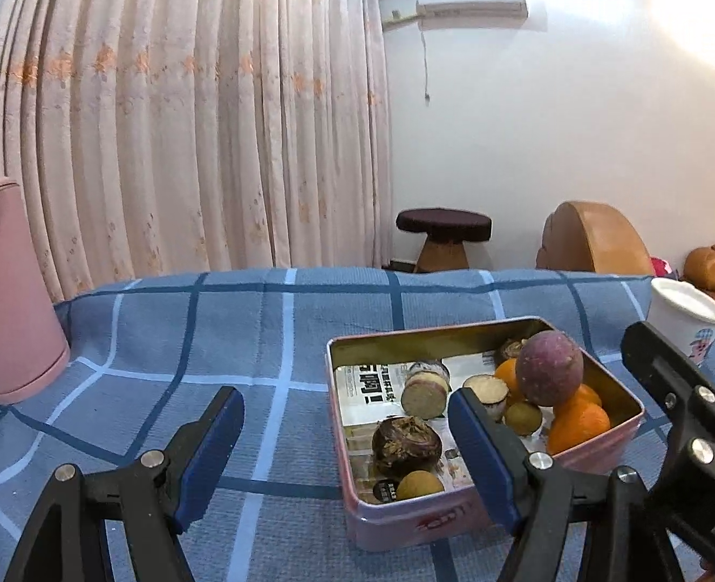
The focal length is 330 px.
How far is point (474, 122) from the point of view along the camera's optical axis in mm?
2089

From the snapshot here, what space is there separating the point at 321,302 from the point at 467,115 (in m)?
2.344

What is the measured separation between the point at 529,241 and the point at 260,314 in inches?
93.96

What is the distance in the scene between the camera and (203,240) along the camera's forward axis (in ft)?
3.738

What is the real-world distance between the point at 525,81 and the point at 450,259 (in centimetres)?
143.9

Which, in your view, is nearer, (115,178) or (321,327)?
(321,327)

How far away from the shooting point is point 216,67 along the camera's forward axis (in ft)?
3.262

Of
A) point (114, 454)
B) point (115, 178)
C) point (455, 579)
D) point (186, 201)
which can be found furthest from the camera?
point (186, 201)

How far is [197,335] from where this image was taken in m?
0.302

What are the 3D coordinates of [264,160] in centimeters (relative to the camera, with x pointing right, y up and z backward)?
(-40.8, 58.7, -136.5)

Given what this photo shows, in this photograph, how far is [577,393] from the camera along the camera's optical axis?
19.0 cm

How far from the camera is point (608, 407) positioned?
0.599 feet

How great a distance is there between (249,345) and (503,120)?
2403mm

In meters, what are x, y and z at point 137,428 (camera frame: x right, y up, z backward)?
(-0.173, -0.108, -0.204)

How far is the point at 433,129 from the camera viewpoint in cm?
223.6

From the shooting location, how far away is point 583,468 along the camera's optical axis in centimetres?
14.3

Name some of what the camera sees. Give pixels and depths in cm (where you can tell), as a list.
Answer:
- white cup (685, 318)
- large purple fruit (549, 368): 17.9 cm
- dark round fruit (407, 445): 17.6 cm
- pink tin box (384, 517): 11.9 cm

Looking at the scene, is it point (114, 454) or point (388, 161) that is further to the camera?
point (388, 161)
